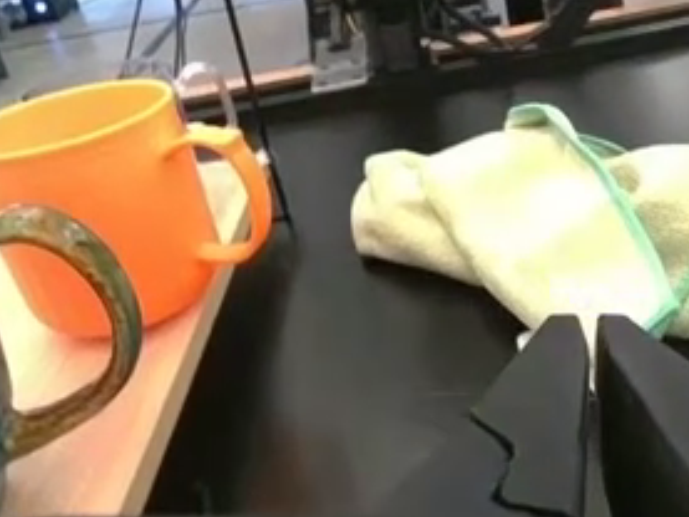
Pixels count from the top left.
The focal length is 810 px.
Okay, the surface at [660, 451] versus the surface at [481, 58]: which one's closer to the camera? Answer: the surface at [660, 451]
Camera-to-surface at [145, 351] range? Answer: 35.6 cm
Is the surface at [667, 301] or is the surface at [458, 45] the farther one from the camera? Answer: the surface at [458, 45]
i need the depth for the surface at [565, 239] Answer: 34.9 cm
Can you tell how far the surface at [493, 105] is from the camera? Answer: 64.3 cm
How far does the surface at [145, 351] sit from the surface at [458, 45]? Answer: 48.6 cm
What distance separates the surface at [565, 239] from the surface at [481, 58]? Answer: 41.7 cm
